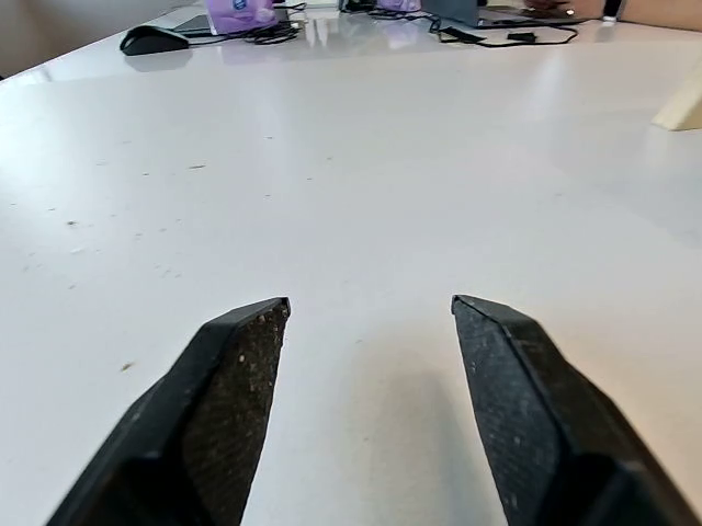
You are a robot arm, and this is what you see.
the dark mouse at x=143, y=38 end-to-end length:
0.09 meters
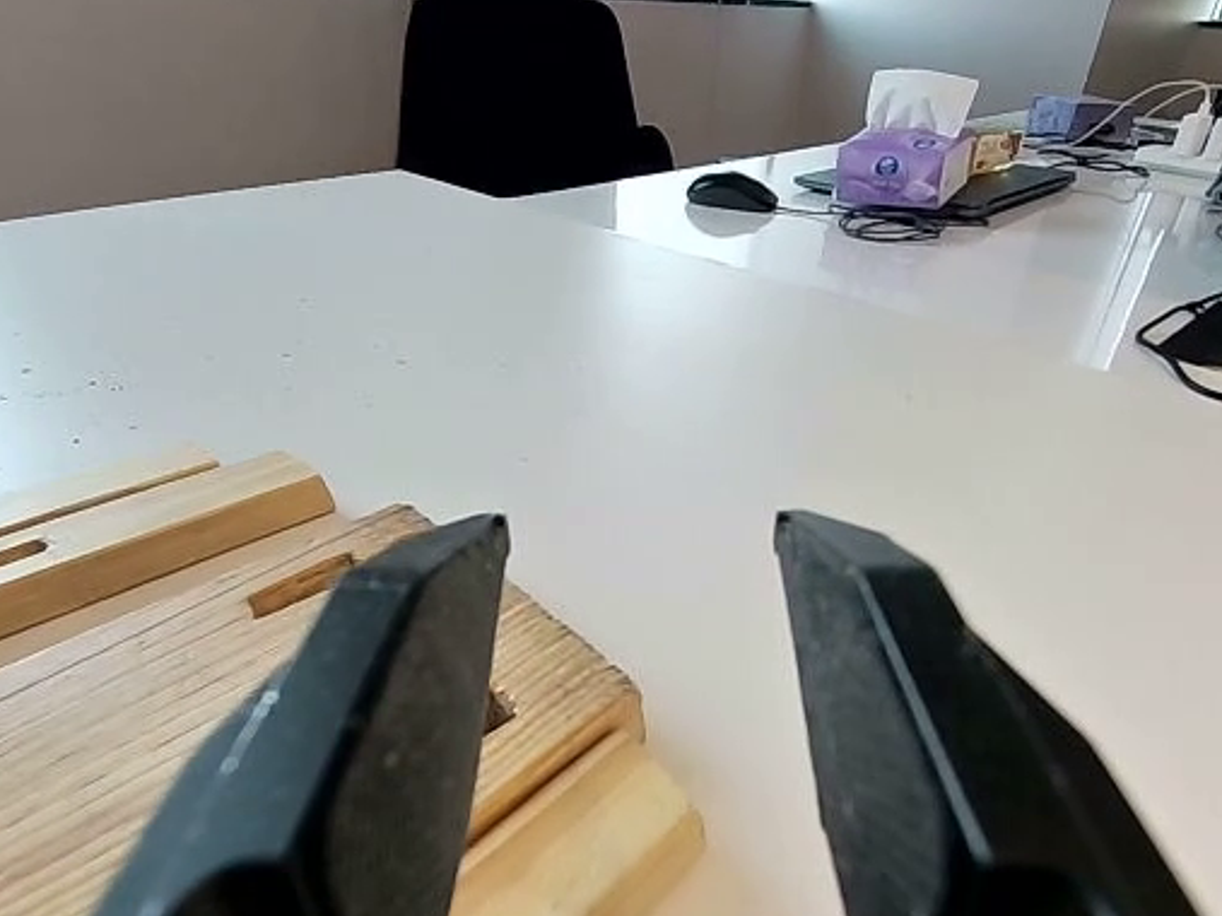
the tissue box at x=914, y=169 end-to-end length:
0.14 meters
